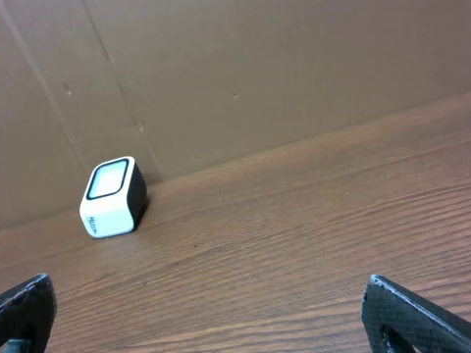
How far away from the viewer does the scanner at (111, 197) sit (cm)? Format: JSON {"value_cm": 50.9}
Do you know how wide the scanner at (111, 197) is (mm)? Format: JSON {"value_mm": 115}
